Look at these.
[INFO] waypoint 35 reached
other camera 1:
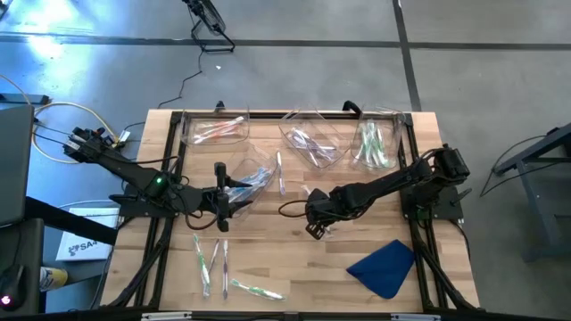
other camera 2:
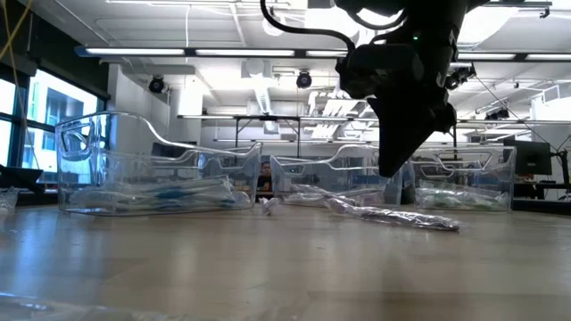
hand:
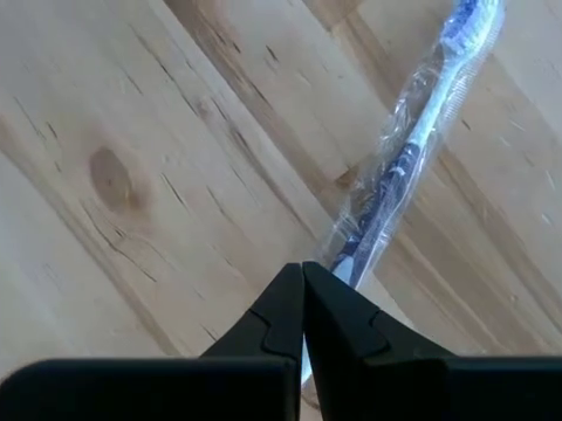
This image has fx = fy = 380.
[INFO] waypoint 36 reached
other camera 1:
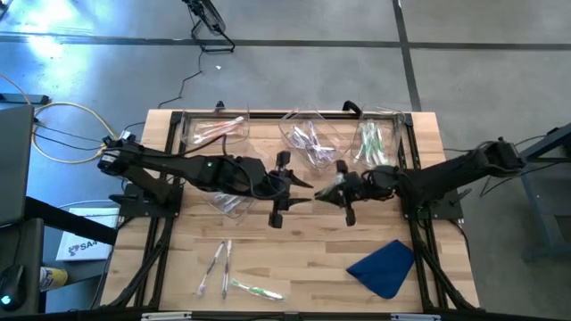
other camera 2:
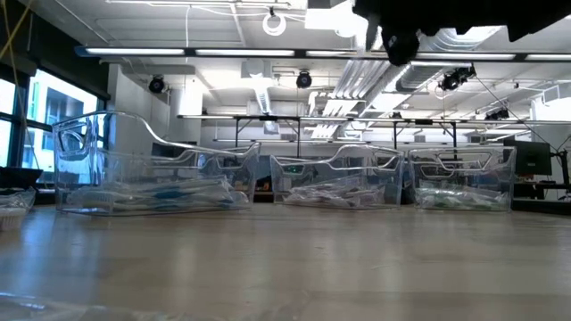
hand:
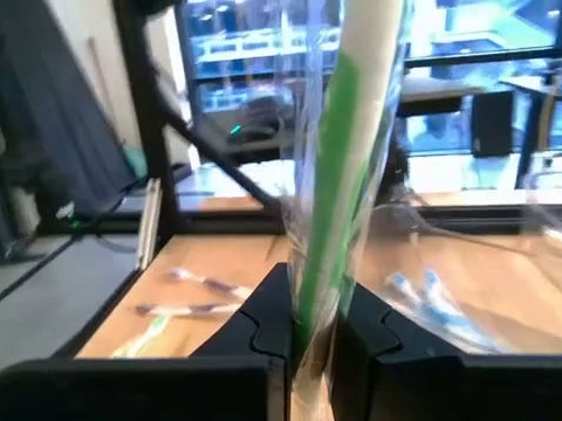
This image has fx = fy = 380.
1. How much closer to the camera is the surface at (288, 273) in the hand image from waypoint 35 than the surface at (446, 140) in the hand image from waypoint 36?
131.2 in
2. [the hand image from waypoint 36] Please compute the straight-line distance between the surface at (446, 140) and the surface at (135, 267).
133.5 in
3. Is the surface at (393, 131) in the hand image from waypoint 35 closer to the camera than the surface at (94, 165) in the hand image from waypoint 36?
yep
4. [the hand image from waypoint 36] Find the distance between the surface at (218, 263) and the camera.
22.8 in
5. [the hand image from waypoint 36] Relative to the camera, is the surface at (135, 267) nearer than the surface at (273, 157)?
yep
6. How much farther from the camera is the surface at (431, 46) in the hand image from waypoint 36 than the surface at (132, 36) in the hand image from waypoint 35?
121.4 in
